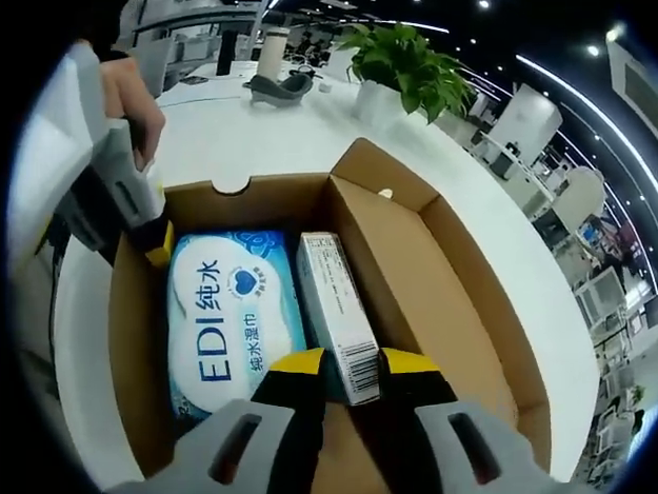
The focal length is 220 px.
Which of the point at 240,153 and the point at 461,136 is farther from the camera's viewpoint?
the point at 461,136

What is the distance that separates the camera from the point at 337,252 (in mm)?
149

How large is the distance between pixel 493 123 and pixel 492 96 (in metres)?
0.786

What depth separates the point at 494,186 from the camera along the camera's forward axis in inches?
24.39

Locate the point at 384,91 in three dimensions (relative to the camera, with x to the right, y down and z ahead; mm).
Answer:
(132, -396, 448)

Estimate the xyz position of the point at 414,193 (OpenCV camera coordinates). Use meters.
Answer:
(0.093, -0.060, 0.227)

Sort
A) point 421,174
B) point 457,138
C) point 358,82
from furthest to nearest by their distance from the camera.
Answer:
1. point 457,138
2. point 358,82
3. point 421,174

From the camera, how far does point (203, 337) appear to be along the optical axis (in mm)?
101

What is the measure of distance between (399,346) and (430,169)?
0.483 m

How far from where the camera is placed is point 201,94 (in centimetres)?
46.1

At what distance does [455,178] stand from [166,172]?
2.066 ft

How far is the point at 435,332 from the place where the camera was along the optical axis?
0.116 m

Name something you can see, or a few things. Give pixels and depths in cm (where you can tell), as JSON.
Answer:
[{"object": "white table", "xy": [235, 131], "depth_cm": 35.0}, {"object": "potted plant", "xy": [409, 62]}, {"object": "blue wipes pack", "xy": [230, 315], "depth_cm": 11.3}, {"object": "slim white carton", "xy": [337, 313], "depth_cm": 12.3}]

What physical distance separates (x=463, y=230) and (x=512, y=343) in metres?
0.142

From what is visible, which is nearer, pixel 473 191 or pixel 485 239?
pixel 485 239

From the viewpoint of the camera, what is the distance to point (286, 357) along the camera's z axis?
0.295ft

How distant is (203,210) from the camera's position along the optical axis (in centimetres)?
14.1

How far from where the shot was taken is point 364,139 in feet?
0.507
